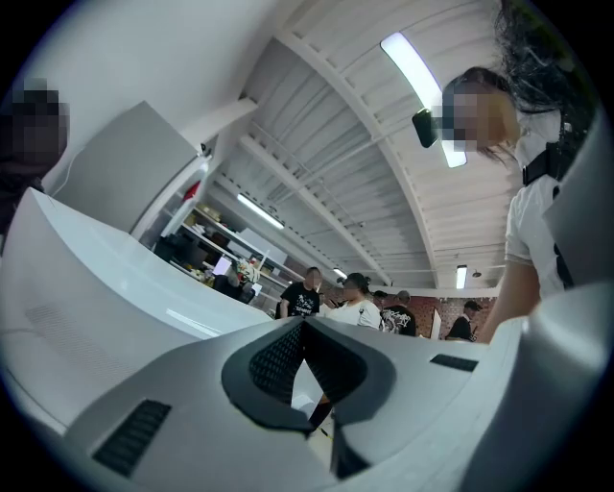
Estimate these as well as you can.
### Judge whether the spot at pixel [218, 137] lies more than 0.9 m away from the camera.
Yes

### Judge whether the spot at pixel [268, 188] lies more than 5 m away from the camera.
No

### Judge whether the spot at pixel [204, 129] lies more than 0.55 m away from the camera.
Yes

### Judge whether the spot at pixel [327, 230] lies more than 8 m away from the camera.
No

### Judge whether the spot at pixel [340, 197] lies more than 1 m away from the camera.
Yes

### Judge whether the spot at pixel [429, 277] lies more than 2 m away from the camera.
Yes

